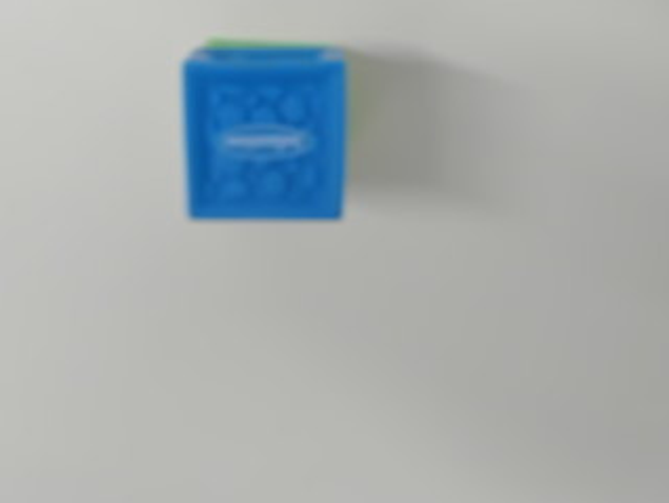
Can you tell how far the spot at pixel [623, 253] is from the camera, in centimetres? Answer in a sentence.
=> The spot at pixel [623, 253] lies at roughly 47.6 cm from the camera.
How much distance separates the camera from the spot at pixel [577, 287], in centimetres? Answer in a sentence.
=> The image puts the spot at pixel [577, 287] at a depth of 48.0 cm.
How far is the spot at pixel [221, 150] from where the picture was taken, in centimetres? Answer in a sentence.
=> The distance from the camera to the spot at pixel [221, 150] comes out to 35.4 cm.
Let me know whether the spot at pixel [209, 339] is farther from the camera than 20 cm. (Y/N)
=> Y
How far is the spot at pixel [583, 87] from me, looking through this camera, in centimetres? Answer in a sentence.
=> Judging by eye, the spot at pixel [583, 87] is 45.6 cm from the camera.
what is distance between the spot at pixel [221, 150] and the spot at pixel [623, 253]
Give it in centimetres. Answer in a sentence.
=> Taking depth into account, the spot at pixel [221, 150] and the spot at pixel [623, 253] are 20.8 cm apart.
